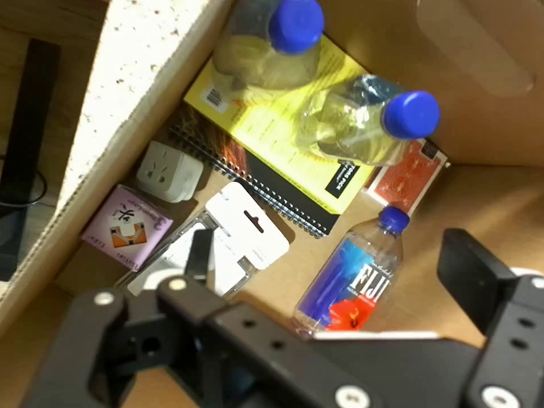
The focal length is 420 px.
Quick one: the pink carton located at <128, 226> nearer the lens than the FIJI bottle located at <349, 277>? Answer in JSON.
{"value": true}
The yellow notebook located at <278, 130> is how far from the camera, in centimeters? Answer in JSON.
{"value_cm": 42.3}
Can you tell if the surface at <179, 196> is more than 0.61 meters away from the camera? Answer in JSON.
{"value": false}
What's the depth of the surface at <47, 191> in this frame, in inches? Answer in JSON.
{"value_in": 46.1}
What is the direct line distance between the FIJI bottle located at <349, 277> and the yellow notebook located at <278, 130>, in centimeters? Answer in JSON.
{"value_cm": 17.6}
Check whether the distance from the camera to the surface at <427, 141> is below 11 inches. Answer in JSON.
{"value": false}
